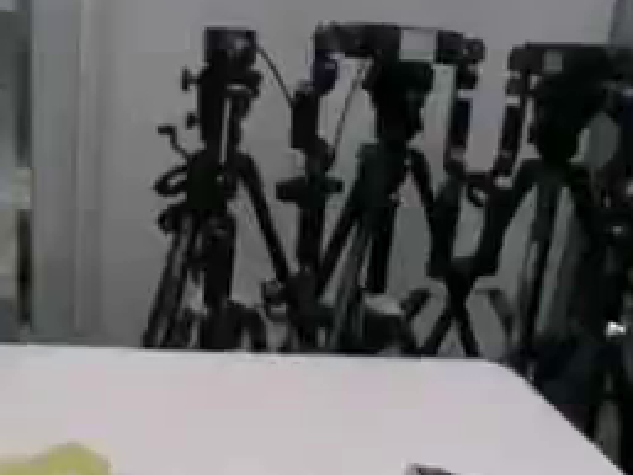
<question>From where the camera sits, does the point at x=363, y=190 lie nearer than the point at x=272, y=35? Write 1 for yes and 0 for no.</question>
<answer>1</answer>
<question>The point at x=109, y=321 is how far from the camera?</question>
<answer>approx. 1.62 metres</answer>
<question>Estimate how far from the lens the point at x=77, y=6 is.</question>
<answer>approx. 1.46 metres</answer>
